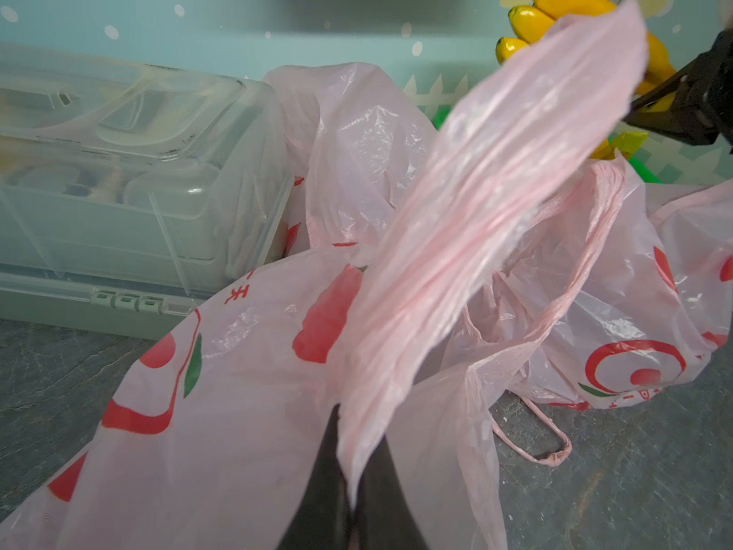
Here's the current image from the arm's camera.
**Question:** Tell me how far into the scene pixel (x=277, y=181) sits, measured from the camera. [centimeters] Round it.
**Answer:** 35

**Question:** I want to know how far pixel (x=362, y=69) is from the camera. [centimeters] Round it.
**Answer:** 36

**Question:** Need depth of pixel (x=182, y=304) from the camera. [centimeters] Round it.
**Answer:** 25

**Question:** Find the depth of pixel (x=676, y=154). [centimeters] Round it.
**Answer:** 58

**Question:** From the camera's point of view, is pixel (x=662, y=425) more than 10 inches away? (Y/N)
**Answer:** Y

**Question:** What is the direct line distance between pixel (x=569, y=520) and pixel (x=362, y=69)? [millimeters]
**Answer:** 487

